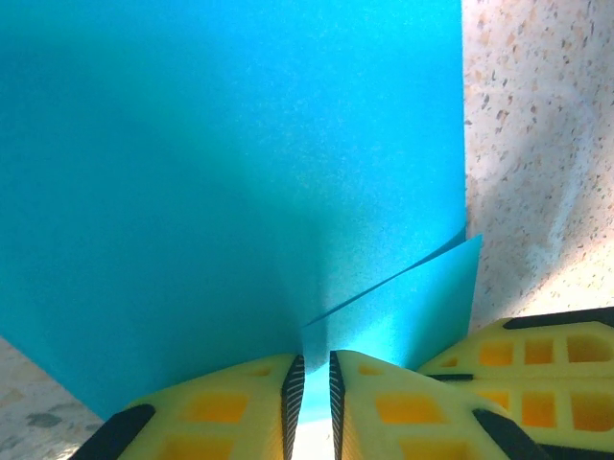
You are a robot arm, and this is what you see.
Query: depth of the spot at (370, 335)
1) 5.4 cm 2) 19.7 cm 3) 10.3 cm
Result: 3) 10.3 cm
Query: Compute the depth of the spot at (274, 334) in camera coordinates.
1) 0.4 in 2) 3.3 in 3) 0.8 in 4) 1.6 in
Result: 2) 3.3 in
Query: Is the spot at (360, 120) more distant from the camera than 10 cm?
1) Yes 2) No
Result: 2) No
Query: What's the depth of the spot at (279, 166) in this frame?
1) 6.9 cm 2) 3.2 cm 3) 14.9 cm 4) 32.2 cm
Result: 1) 6.9 cm
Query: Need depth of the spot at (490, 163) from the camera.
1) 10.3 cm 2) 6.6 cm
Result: 1) 10.3 cm
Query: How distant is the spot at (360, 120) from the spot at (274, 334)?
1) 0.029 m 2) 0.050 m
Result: 2) 0.050 m
